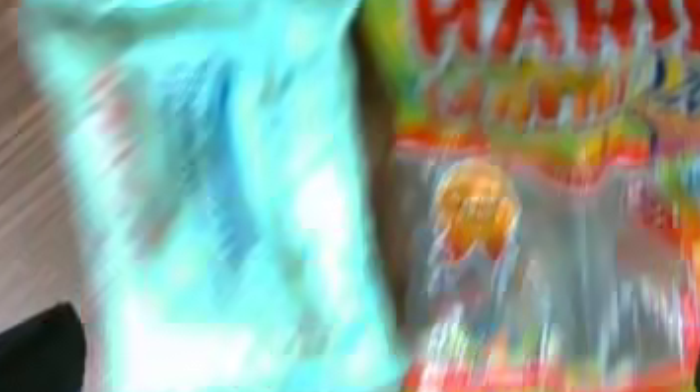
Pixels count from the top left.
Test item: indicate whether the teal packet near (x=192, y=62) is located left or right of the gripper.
Left
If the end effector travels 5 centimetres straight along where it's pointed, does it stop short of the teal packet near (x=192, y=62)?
Yes
